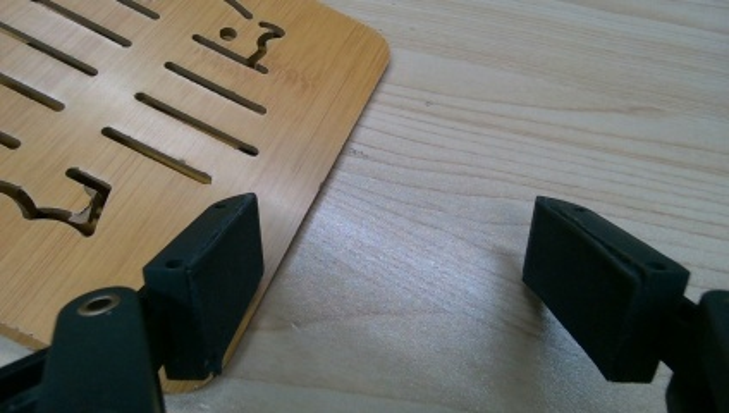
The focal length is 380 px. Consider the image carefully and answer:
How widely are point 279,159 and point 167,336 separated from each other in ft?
0.229

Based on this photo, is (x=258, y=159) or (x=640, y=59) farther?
(x=640, y=59)

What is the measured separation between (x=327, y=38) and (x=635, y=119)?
116 mm

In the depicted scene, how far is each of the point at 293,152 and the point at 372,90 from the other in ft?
0.128

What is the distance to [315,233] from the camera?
0.375ft

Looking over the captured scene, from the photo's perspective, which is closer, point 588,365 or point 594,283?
point 594,283

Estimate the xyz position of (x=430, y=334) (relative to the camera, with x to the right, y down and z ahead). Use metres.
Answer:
(0.018, 0.034, 0.099)

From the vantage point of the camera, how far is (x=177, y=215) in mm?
102

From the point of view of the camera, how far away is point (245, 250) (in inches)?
3.15

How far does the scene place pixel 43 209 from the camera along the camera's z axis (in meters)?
0.105

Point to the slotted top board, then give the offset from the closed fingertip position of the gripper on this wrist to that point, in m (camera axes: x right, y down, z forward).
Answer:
[155,129], offset (-0.076, -0.031, 0.008)

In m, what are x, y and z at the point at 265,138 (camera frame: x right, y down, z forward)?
(-0.033, -0.022, 0.124)

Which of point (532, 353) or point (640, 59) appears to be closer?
point (532, 353)

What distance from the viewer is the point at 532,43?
0.152 metres

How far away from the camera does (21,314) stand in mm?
90

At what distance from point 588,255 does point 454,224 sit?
4.7cm

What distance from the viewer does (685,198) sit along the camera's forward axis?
0.115m

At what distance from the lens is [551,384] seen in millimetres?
92
